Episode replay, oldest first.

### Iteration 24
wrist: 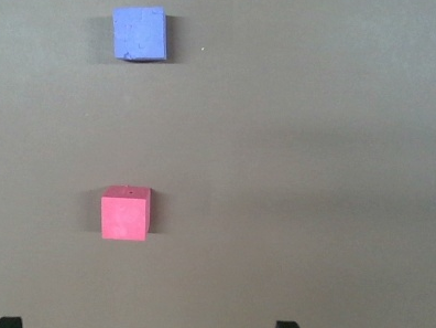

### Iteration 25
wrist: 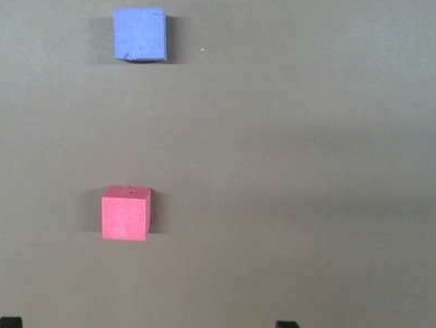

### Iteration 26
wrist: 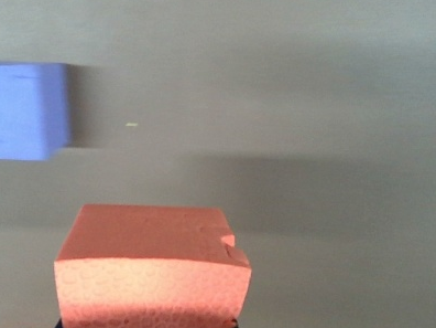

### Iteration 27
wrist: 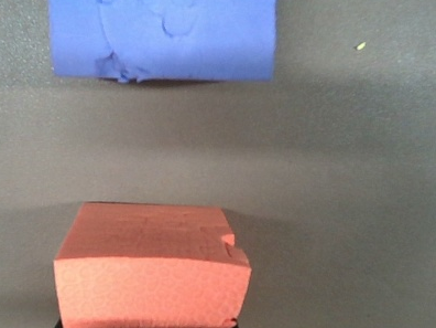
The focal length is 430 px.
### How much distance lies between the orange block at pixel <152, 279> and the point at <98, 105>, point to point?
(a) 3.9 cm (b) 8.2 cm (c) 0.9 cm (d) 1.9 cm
(b) 8.2 cm

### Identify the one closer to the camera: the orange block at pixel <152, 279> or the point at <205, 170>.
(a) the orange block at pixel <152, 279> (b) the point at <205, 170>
(a) the orange block at pixel <152, 279>

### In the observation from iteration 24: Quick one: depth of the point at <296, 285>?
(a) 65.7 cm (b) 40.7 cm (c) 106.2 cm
(a) 65.7 cm

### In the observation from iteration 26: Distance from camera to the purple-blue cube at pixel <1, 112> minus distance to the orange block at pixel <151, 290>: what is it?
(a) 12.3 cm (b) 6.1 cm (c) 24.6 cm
(a) 12.3 cm

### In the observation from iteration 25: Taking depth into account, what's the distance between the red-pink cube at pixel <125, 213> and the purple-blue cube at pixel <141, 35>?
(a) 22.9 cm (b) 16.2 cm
(a) 22.9 cm

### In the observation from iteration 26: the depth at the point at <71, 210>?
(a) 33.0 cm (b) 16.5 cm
(a) 33.0 cm

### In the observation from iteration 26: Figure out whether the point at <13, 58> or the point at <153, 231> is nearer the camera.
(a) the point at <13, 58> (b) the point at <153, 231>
(b) the point at <153, 231>

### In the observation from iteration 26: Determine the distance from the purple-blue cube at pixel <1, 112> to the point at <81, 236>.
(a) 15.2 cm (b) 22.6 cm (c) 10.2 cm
(a) 15.2 cm

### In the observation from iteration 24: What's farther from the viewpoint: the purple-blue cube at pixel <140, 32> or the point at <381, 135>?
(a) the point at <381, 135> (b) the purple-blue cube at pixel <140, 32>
(a) the point at <381, 135>

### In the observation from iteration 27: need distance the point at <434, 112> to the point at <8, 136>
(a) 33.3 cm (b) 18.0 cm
(b) 18.0 cm

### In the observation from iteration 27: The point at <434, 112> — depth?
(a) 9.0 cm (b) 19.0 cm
(b) 19.0 cm

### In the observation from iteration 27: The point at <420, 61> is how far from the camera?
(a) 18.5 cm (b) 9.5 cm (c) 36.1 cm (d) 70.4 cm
(a) 18.5 cm

